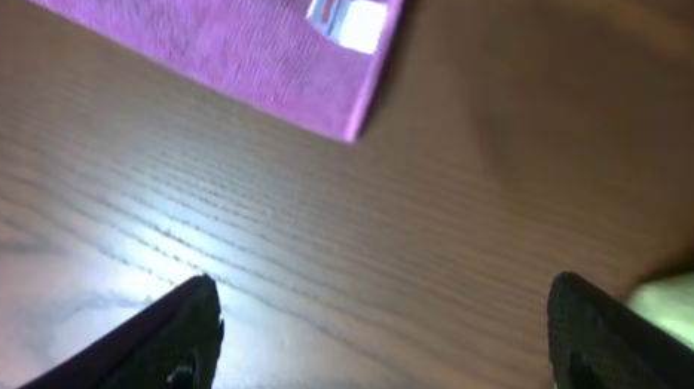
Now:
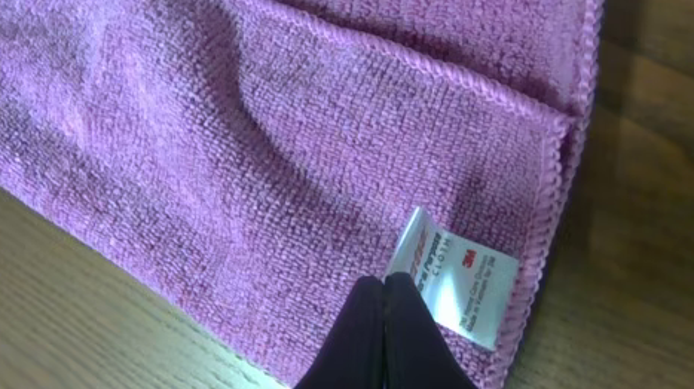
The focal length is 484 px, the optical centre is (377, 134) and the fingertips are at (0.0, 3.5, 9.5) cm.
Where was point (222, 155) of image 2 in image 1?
out of view
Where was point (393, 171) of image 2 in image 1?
out of view
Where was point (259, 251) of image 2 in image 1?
[234, 9]
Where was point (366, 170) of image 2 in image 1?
out of view
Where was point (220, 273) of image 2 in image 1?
[198, 35]
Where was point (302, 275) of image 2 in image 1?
[264, 19]
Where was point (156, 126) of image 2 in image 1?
out of view
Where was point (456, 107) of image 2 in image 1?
out of view
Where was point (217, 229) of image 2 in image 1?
[200, 3]
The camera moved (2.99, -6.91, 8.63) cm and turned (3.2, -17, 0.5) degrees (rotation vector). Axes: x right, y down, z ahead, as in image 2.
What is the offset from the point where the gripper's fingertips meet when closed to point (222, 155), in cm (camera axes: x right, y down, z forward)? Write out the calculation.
In image 1: out of view, so can't triangulate
Depth ≈ 12.4 cm
Right of the camera = (x − centre x) × depth / focal length = (222 − 377) × 12.4 / 484 = -4.0 cm
Down from the camera = (y − centre y) × depth / focal length = (155 − 134) × 12.4 / 484 = 0.5 cm
Offset = (right, down, depth) − fingertips = (-4.0, 0.5, 12.4) − (0.0, 3.5, 9.5) = (-4.0, -3.0, 2.9) cm
Between the fingers? no
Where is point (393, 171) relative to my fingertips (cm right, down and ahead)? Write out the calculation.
In image 1: out of view, so can't triangulate
Depth ≈ 11.8 cm
Right of the camera = (x − centre x) × depth / focal length = (393 − 377) × 11.8 / 484 = 0.4 cm
Down from the camera = (y − centre y) × depth / focal length = (171 − 134) × 11.8 / 484 = 0.9 cm
Offset = (right, down, depth) − fingertips = (0.4, 0.9, 11.8) − (0.0, 3.5, 9.5) = (0.4, -2.6, 2.3) cm
Between the fingers? no
